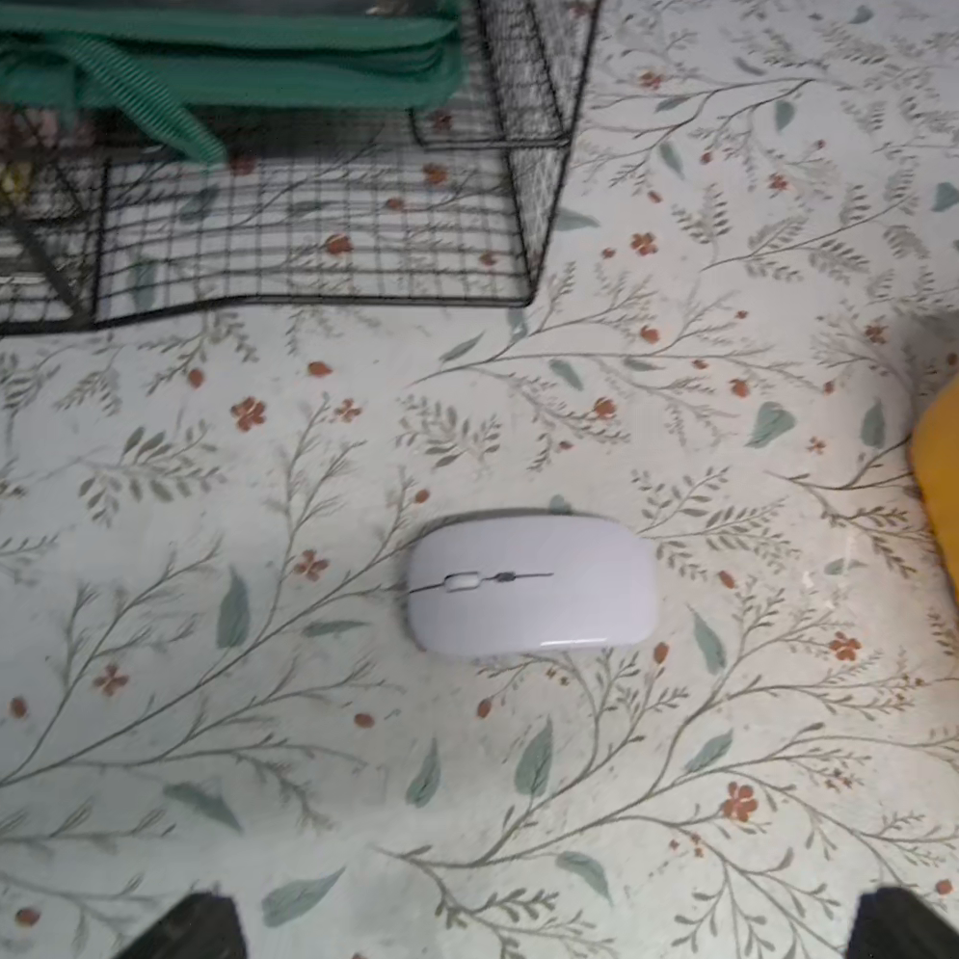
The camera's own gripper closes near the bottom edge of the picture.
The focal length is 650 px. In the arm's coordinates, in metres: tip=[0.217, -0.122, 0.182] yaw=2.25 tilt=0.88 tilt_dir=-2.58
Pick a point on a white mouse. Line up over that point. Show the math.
White mouse: at (522, 581)
Going straight down, the gripper lands at: (482, 873)
Offset right in the picture ≈ 0.012 m
Offset up in the picture ≈ 0.103 m
Picture right, in the arm's axes = (cos(yaw), sin(yaw)) = (cos(2.25), sin(2.25)) = (-0.628, 0.778)
Picture up, in the arm's axes = (-sin(yaw), cos(yaw)) = (-0.778, -0.628)
Move = offset right × picture right + offset up × picture up = 0.012 × (-0.628, 0.778) + 0.103 × (-0.778, -0.628) = (-0.088, -0.055) m
Target = tip + move = (0.217, -0.122) + (-0.088, -0.055) = (0.129, -0.177) m
Length of the move = √((-0.088)² + (-0.055)²) = 0.104 m
Lined up already (within 0.02 m)? 0.104 ≥ 0.02, so no
